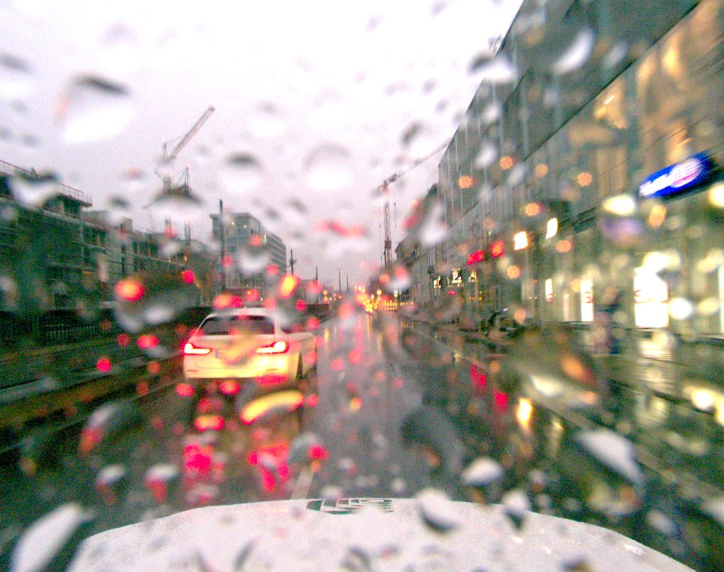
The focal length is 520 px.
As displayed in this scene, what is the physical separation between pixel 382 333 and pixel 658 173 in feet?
162

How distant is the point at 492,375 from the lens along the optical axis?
10935 mm

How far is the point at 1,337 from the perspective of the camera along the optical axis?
5868 mm

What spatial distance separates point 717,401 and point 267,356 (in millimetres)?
6370

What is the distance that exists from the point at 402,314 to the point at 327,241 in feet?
41.5

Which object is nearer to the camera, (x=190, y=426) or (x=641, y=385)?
(x=190, y=426)

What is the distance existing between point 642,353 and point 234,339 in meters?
11.1

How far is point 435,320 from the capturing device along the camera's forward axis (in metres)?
36.5

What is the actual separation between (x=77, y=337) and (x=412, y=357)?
189 feet

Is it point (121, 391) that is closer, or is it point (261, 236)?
point (261, 236)

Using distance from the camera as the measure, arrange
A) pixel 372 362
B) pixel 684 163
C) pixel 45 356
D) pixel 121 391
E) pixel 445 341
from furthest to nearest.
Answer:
1. pixel 372 362
2. pixel 445 341
3. pixel 684 163
4. pixel 121 391
5. pixel 45 356

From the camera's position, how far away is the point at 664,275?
53.9ft

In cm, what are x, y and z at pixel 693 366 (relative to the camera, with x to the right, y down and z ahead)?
(693, 168, 1126)

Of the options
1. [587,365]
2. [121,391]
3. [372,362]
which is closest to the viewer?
[121,391]

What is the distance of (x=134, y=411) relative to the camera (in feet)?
22.9

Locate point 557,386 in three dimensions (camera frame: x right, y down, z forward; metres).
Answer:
(3.51, 1.80, 9.59)

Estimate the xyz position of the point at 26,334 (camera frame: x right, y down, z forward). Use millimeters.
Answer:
(-4105, 592, 6211)

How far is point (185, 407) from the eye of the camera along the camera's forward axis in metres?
7.14

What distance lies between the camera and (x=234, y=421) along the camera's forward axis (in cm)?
714

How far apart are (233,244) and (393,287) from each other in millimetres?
66459

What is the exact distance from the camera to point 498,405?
7.94 m

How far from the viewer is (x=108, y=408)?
7.48 metres

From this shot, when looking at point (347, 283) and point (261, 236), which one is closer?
point (261, 236)
